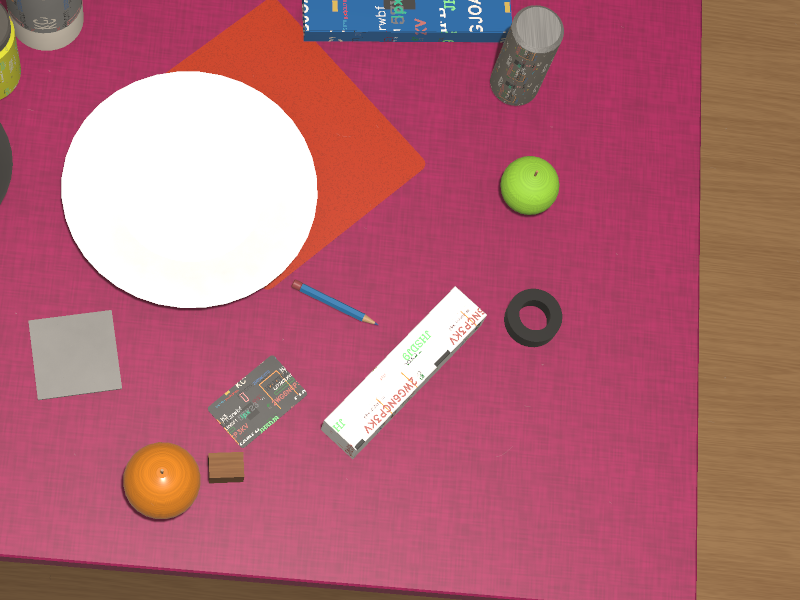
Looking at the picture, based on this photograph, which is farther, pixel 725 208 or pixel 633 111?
pixel 725 208

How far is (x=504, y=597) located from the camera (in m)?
1.740

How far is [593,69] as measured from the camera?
6.339 ft

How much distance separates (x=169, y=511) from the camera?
167.7 centimetres

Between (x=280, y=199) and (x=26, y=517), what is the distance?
406 mm

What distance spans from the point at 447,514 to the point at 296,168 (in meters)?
0.384

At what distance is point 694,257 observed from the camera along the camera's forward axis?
1878mm

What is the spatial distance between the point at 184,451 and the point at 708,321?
116.8cm

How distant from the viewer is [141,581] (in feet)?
7.966

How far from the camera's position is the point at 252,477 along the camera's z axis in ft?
5.727

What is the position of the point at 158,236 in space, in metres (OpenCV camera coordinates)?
(-0.243, -0.064, 1.806)

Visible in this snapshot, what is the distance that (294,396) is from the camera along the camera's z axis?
1775 millimetres

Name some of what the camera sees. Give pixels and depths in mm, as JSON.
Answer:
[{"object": "card", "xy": [257, 401], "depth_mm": 1769}]

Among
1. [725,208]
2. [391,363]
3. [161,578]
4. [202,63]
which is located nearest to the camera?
[391,363]

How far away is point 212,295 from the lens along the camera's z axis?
1.780 metres

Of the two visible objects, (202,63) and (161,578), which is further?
(161,578)

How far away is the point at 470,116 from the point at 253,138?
232mm

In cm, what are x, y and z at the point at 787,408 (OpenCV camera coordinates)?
(56.6, 15.9, 262.4)
